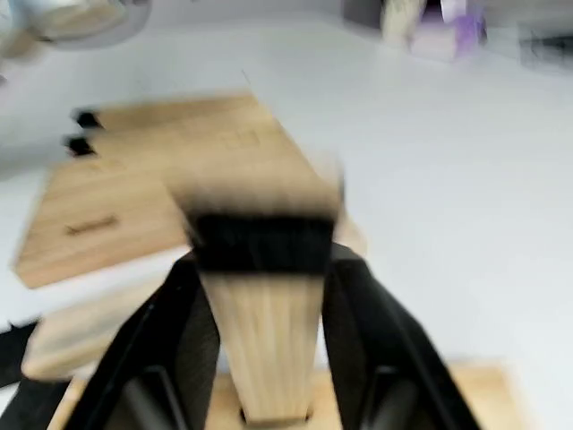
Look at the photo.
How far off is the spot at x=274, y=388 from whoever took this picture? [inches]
approximately 3.6 in

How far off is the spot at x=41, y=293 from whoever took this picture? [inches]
approximately 7.7 in

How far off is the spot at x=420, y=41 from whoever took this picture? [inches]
approximately 22.0 in

